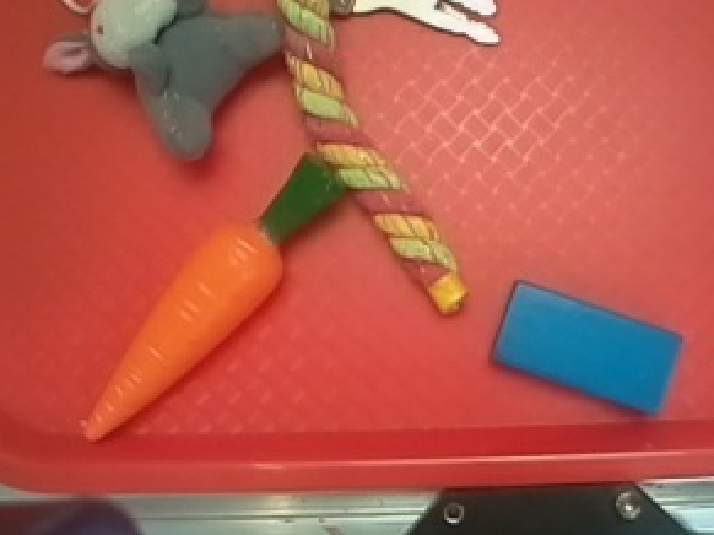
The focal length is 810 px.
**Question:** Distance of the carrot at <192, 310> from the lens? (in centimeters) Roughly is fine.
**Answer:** 28

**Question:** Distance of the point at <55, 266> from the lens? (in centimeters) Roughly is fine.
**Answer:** 32

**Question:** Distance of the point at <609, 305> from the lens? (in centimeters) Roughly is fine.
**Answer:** 29

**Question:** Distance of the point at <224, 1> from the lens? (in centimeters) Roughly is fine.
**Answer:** 32

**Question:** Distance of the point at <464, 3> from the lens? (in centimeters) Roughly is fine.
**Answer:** 30

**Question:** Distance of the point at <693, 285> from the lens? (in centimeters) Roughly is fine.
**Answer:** 28

